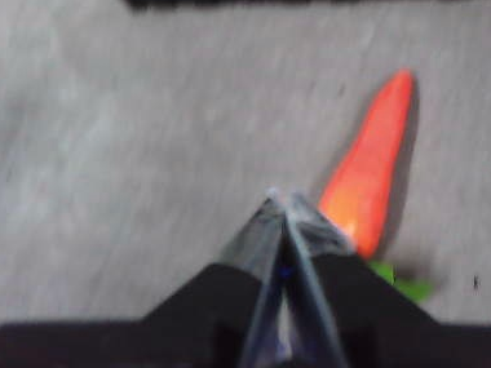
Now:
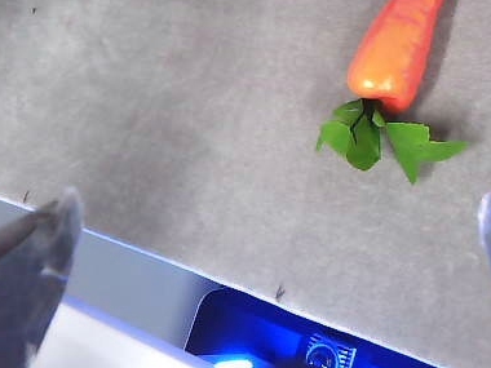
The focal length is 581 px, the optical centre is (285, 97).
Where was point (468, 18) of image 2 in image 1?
[423, 170]
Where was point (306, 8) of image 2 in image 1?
[273, 165]
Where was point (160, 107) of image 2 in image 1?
[126, 268]
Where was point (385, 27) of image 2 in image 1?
[346, 176]
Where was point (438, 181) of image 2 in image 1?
hidden
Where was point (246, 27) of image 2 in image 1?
[215, 185]
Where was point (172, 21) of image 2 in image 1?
[144, 181]
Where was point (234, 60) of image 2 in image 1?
[203, 216]
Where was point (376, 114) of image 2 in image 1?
hidden
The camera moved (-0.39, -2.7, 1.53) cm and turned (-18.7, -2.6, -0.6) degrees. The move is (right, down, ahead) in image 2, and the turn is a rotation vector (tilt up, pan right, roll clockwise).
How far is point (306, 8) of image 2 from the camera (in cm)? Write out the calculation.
Same point in image 1: (273, 165)
Lens distortion: small
Without the rotation = (273, 165) rotated by (18.7, 2.6, 0.6) degrees = (300, -27)
Disparity in y = -27 - 8 = -35 px
Pixels from centre = -27 - 97 = -124 px
Depth = (focal length * move down - pixels from centre * move ahead) / disparity = (581 * (-2.7) - (-124) * 1.53) / (-35) = (-1568.7 - (-189.72)) / (-35) = -1378.98 / (-35) = 39.4 cm
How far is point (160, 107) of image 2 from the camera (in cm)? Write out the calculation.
Same point in image 1: (126, 268)
Lens distortion: small
Without the rotation = (126, 268) rotated by (18.7, 2.6, 0.6) degrees = (159, 71)
Disparity in y = 71 - 107 = -36 px
Pixels from centre = 71 - 97 = -26 px
Depth = (focal length * move down - pixels from centre * move ahead) / disparity = (581 * (-2.7) - (-26) * 1.53) / (-36) = (-1568.7 - (-39.78)) / (-36) = -1528.92 / (-36) = 42.5 cm
